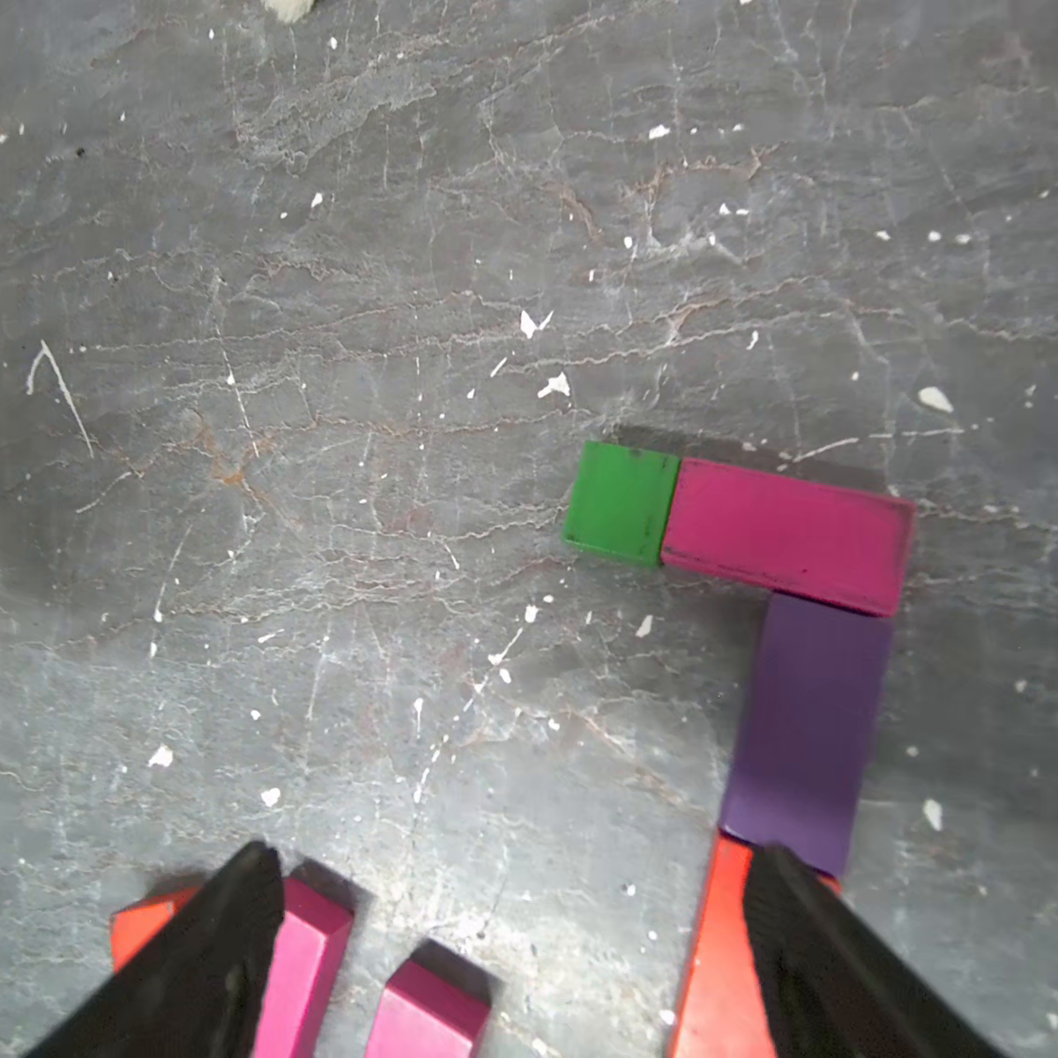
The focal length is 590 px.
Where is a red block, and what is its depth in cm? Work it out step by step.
Position in the image: (820, 541)
Endpoints: (776, 589), (802, 482)
Span in pixels = √((802 − 776)² + (589 − 482)²) = 110 px
Actual span ≈ 2.8 cm
Distance from the camera = focal length × actual span / span in pixels = 590 × 2.8 / 110 = 15.0 cm
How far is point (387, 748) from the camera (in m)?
0.199
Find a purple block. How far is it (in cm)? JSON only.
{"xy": [820, 663], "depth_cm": 15.3}
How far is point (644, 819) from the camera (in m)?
0.174
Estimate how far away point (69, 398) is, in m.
0.267
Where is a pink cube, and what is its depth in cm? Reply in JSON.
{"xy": [315, 931], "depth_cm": 18.3}
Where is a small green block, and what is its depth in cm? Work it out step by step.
Position in the image: (626, 479)
Endpoints: (609, 556), (631, 449)
Span in pixels = √((631 − 609)² + (556 − 449)²) = 109 px
Actual span ≈ 3.0 cm
Distance from the camera = focal length × actual span / span in pixels = 590 × 3.0 / 109 = 16.2 cm
